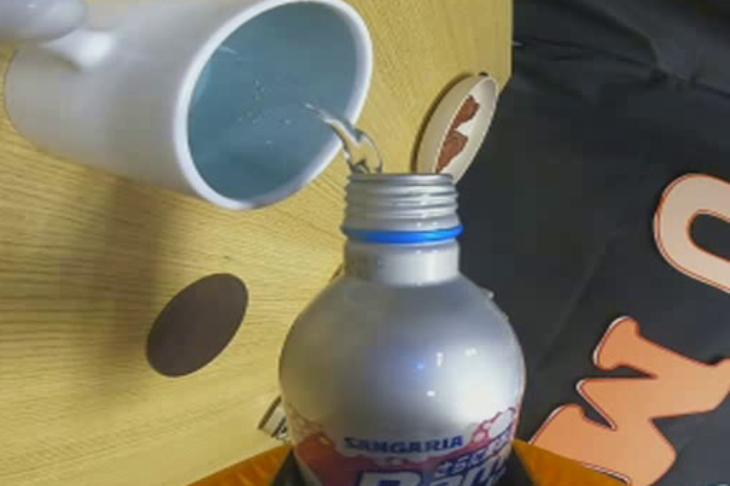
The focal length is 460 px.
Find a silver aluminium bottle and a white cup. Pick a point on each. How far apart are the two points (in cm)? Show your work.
Silver aluminium bottle: pixel (399, 370), depth ≈ 9.5 cm
White cup: pixel (166, 83), depth ≈ 9.3 cm
Difference in the image plane ≈ 9.6 cm
Depth difference = 9.5 - 9.3 = 0.2 cm
Straight-line distance = √(difference in the image plane² + depth difference²) = √(9.6² + 0.2²) = 9.6 cm
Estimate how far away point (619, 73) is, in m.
0.80
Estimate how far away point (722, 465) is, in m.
0.64
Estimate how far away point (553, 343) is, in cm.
77.4
